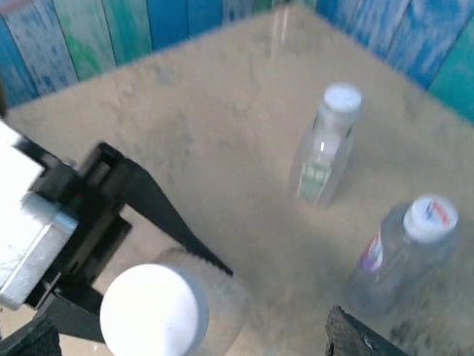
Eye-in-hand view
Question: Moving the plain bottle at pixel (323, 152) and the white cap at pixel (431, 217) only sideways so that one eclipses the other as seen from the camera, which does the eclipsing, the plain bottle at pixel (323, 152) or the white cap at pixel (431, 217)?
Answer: The white cap

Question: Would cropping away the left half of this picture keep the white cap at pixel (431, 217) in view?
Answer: Yes

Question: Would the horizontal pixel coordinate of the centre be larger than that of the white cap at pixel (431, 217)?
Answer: No

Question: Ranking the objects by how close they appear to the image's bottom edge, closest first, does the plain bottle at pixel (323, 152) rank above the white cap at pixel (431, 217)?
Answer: No

